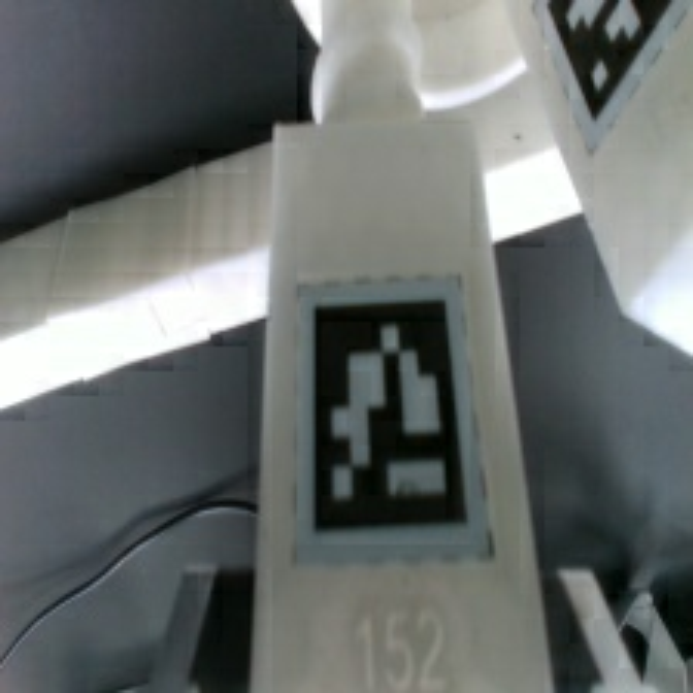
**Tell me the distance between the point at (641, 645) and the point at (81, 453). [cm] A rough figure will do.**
51

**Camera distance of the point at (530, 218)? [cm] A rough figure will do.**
17

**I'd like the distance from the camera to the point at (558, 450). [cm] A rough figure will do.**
32

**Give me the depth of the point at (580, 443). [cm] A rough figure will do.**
32

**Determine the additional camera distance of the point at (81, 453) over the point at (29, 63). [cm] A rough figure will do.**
11

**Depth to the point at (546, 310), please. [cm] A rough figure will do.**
25

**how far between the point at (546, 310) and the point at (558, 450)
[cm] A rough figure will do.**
9

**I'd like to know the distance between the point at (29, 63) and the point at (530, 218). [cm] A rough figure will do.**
17

